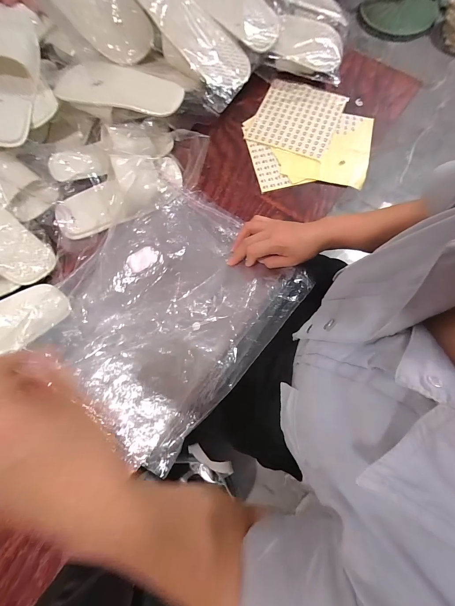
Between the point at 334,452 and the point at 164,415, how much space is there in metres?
0.257

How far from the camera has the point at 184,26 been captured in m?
0.443

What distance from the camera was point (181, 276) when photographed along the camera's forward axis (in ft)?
1.440

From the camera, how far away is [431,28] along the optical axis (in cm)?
154.3

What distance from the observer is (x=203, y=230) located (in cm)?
46.1

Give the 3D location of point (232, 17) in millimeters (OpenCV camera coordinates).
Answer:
(9, -517, 472)

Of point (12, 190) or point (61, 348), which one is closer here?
point (61, 348)

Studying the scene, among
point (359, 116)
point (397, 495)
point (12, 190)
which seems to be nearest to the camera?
point (397, 495)

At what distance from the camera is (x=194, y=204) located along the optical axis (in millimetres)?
468

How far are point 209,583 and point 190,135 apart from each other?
0.559 meters

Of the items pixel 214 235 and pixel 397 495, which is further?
pixel 214 235

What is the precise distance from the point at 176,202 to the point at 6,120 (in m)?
0.315

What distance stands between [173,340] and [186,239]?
176 millimetres

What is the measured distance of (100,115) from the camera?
1.563 ft

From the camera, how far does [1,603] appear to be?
335mm

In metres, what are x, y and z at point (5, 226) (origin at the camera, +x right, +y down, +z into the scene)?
(-0.366, -0.127, 0.430)

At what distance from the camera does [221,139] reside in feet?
1.698

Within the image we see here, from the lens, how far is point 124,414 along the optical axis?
382 mm

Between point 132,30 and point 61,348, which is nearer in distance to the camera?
point 61,348

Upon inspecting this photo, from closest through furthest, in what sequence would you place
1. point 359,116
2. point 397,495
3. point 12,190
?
1. point 397,495
2. point 12,190
3. point 359,116

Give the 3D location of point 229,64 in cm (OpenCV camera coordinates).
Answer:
(0.4, -43.7, 47.8)

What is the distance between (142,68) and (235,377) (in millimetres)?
587

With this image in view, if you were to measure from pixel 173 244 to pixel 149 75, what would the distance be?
319 mm
